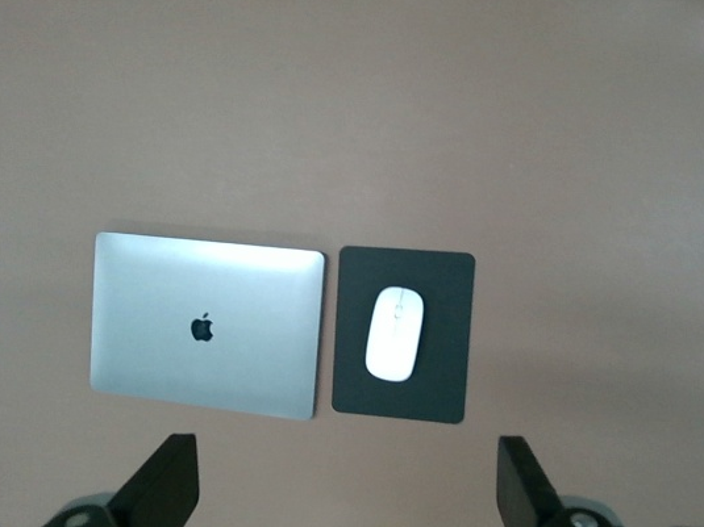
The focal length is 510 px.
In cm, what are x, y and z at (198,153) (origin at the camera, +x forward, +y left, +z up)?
(65.3, 19.3, 13.9)

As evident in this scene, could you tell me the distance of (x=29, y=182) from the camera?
696mm

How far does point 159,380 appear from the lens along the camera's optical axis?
0.67 m

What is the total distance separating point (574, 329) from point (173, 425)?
0.52 metres

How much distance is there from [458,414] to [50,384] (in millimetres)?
545

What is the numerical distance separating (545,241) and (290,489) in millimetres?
445

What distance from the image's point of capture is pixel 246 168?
0.64 metres

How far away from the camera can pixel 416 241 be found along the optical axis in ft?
2.00

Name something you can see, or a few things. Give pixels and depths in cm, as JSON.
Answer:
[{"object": "mouse", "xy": [395, 333], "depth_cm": 60.4}]

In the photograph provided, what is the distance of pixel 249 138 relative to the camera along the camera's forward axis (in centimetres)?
64.1

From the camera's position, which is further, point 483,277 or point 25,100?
point 25,100

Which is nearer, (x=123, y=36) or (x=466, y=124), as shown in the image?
(x=466, y=124)

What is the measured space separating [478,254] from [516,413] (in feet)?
0.65

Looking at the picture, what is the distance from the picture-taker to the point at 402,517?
629 millimetres

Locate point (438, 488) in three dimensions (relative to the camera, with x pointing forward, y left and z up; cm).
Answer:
(61.9, -10.8, -27.8)

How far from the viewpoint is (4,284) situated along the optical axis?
2.327ft

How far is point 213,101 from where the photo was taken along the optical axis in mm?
647

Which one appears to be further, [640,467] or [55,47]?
[55,47]
